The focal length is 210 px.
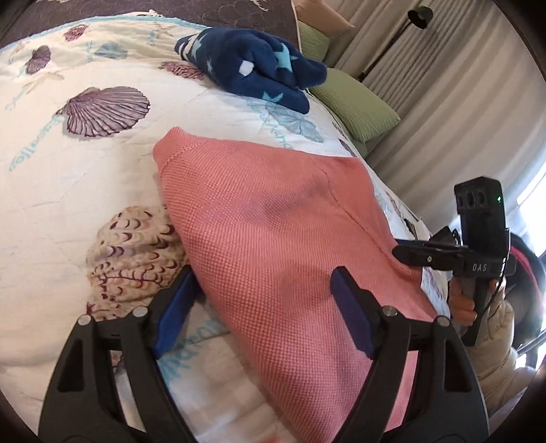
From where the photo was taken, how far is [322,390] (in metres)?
0.07

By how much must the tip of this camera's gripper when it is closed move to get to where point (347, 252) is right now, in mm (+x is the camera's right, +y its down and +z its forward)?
(57, -10, 5)

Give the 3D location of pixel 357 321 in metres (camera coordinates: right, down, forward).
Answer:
(0.040, 0.045, 0.076)

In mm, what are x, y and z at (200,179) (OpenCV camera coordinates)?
(-33, -19, 106)

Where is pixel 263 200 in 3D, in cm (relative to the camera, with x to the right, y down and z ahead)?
(0.0, -0.9, 12.1)

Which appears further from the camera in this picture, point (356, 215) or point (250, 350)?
point (356, 215)

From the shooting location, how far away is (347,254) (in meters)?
0.13

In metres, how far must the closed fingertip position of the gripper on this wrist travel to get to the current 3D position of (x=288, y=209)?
0.04

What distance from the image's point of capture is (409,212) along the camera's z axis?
1.907 ft

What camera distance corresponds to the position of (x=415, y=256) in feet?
0.51

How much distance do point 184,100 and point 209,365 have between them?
10.03 inches

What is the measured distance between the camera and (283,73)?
27.0 cm

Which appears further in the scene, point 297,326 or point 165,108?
point 165,108

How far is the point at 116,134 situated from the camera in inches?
5.41

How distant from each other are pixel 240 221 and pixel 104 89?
0.801 ft

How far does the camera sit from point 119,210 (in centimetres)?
10.6

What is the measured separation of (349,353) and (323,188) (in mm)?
122

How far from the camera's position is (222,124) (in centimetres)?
20.9

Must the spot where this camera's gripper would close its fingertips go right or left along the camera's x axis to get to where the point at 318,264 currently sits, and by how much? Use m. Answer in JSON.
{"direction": "right", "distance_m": 0.032}

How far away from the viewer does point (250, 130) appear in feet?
0.74

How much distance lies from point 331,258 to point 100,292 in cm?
13.3

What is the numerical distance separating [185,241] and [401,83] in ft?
4.38

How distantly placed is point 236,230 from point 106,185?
9.5 cm

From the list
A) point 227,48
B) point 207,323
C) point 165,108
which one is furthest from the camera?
point 227,48

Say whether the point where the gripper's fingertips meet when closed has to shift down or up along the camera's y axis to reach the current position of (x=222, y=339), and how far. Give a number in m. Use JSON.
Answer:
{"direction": "down", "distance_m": 0.030}

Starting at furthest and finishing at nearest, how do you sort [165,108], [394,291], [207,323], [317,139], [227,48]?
[317,139] > [227,48] > [165,108] > [394,291] > [207,323]

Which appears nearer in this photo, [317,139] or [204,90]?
[204,90]
